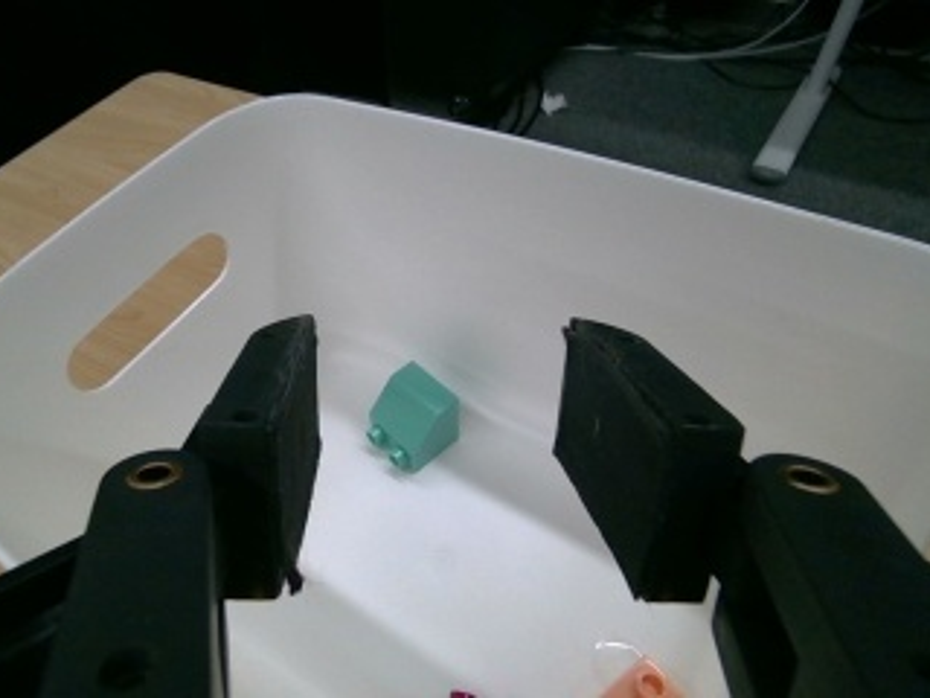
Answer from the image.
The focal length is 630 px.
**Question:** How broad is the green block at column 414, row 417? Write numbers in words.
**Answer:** four centimetres

